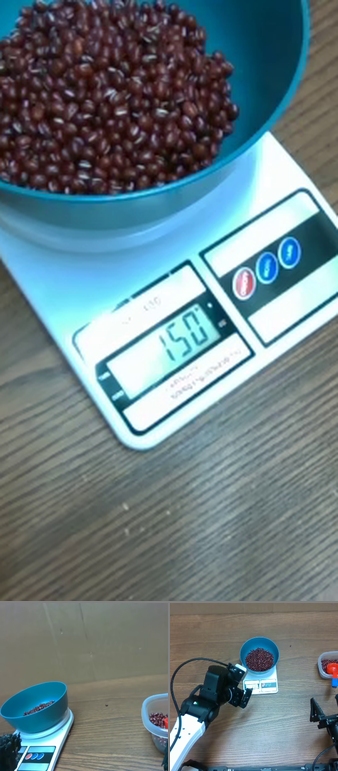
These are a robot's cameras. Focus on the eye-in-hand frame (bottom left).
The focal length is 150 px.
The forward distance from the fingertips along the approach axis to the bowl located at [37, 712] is 186 millimeters.
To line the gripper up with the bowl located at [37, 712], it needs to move 118 millimeters to the left.
